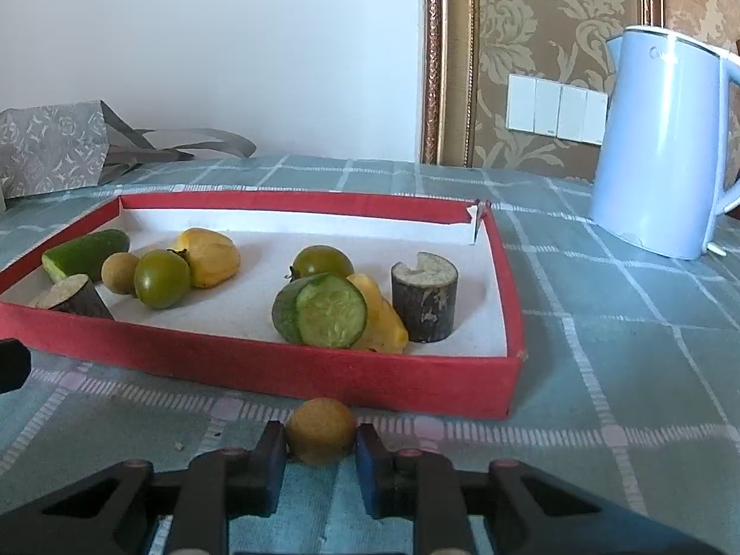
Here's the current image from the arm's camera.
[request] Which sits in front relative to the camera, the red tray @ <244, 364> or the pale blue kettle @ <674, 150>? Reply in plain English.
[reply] Between the red tray @ <244, 364> and the pale blue kettle @ <674, 150>, the one that comes first in depth is the red tray.
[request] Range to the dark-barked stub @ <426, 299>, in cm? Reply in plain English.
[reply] The camera sees the dark-barked stub @ <426, 299> at a depth of 21.3 centimetres.
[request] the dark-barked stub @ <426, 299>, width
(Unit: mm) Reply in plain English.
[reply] Width-wise, the dark-barked stub @ <426, 299> comes in at 33 millimetres.
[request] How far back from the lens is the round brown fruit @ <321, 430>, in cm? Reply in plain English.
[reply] The round brown fruit @ <321, 430> has a depth from the camera of 13.8 centimetres.
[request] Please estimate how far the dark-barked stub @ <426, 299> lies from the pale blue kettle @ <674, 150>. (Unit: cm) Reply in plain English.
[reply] The real-world distance between the dark-barked stub @ <426, 299> and the pale blue kettle @ <674, 150> is approximately 35.2 centimetres.
